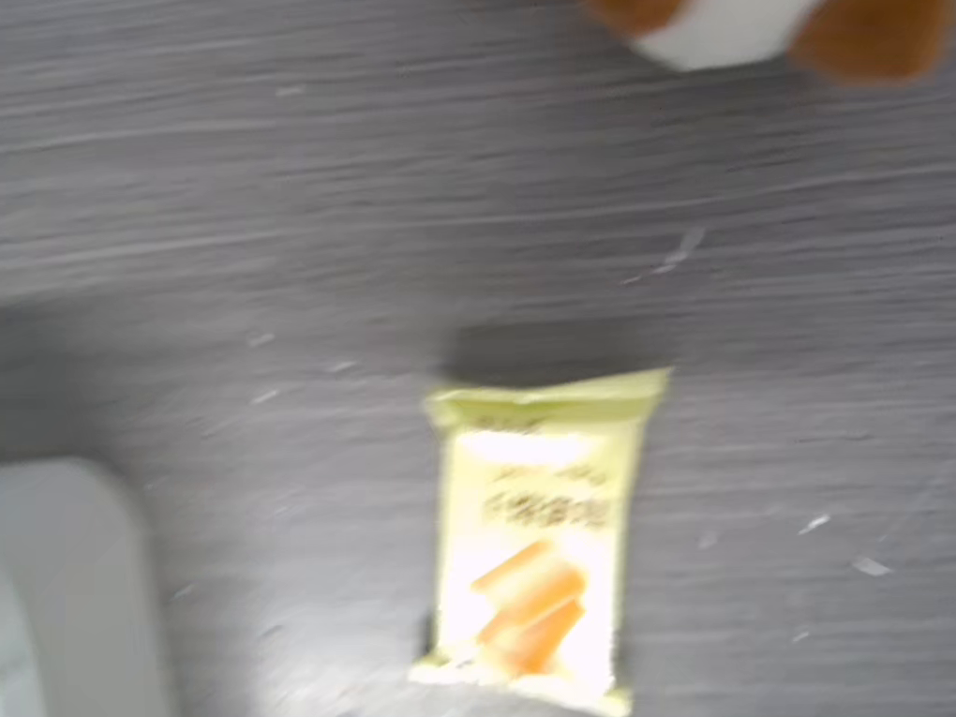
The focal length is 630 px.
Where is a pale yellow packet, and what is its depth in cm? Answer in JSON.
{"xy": [540, 448], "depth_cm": 15.0}
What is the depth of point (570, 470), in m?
0.15
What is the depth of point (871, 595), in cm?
15.9
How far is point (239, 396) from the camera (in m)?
0.17
